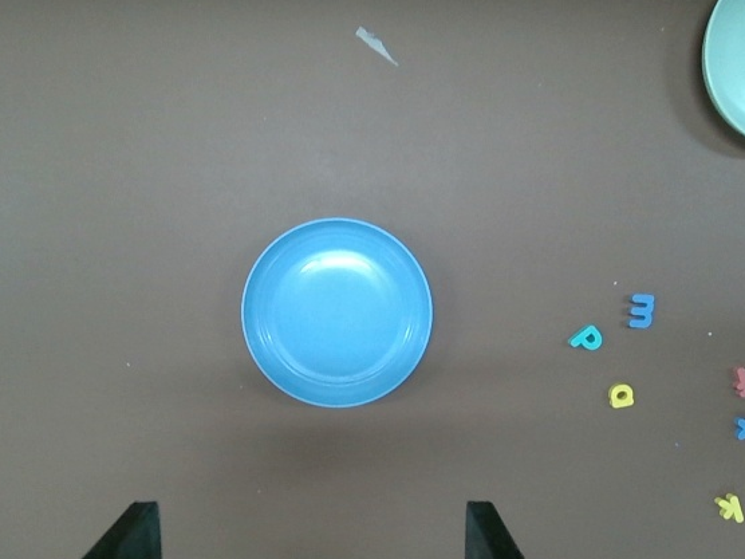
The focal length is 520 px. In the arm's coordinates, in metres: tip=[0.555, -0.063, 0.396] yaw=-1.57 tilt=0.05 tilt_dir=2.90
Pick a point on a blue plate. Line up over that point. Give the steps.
Blue plate: at (335, 300)
Going straight down, the gripper lands at: (342, 323)
Gap right in the image ~ -0.007 m
Gap up in the image ~ 0.024 m
Image right, in the arm's axes = (cos(yaw), sin(yaw)) = (cos(-1.57), sin(-1.57)) = (0.001, -1.000)
Image up, in the arm's axes = (-sin(yaw), cos(yaw)) = (1.000, 0.001)
Move = gap right * image right + gap up * image up = -0.007 * (0.001, -1.000) + 0.024 * (1.000, 0.001) = (0.024, 0.007) m
Goal = tip + move = (0.555, -0.063) + (0.024, 0.007) = (0.579, -0.056) m
Length of the move = sqrt(0.024**2 + 0.007**2) = 0.025 m
Lined up before the move (within 0.02 m)? 0.025 >= 0.02, so no
